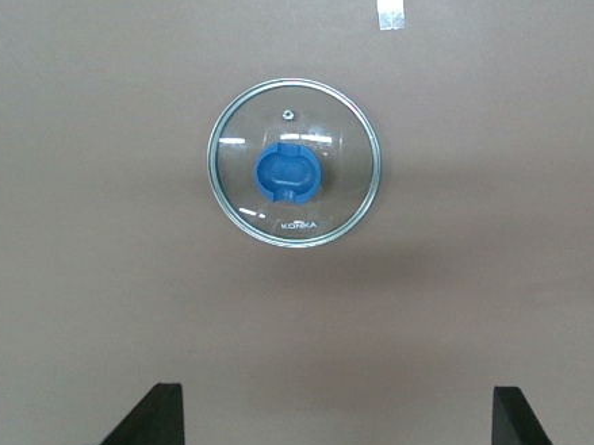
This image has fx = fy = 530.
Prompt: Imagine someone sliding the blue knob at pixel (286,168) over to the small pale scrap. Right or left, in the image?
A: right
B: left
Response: A

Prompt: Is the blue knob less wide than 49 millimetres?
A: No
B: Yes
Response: A

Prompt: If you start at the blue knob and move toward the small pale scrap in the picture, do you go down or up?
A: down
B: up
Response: B

